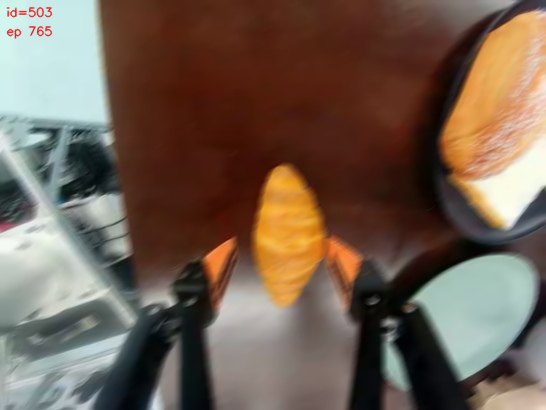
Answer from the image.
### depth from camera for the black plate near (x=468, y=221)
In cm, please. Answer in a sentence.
Seen from the camera, the black plate near (x=468, y=221) lies at a depth of 24.2 centimeters.

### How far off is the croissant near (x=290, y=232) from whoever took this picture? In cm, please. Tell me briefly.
The croissant near (x=290, y=232) is at a depth of 17.3 centimeters.

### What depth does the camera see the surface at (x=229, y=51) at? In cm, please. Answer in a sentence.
The distance from the camera to the surface at (x=229, y=51) is 16.1 centimeters.

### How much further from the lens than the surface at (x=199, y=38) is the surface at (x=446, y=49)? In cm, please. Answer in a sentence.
Along the viewing axis, the surface at (x=446, y=49) lies beyond the surface at (x=199, y=38) by 2.9 centimeters.

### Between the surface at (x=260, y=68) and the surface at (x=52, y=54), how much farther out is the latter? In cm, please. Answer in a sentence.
In this image, the surface at (x=52, y=54) is behind the surface at (x=260, y=68) by roughly 47.2 centimeters.

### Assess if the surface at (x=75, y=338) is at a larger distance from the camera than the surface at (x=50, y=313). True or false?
True.

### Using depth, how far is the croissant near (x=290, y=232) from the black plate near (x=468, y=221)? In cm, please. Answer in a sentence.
Taking depth into account, the croissant near (x=290, y=232) and the black plate near (x=468, y=221) are 22.9 centimeters apart.

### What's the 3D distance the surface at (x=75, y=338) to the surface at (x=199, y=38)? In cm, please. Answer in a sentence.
The real-world distance between the surface at (x=75, y=338) and the surface at (x=199, y=38) is approximately 71.4 centimeters.

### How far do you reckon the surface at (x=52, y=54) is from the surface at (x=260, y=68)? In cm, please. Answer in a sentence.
The actual distance between the surface at (x=52, y=54) and the surface at (x=260, y=68) is close to 97.0 centimeters.

